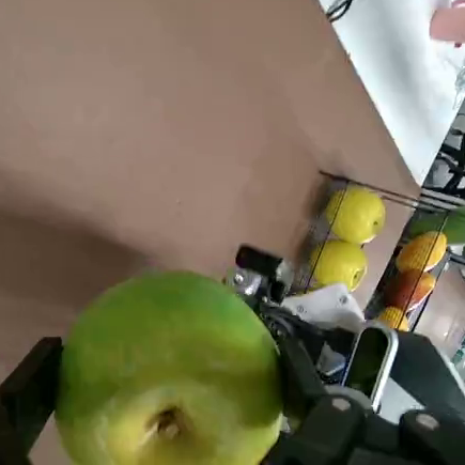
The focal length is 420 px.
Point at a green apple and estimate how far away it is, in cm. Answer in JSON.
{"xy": [170, 368], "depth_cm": 12.3}
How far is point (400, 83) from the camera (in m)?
0.929
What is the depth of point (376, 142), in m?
0.943
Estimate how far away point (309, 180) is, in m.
0.799
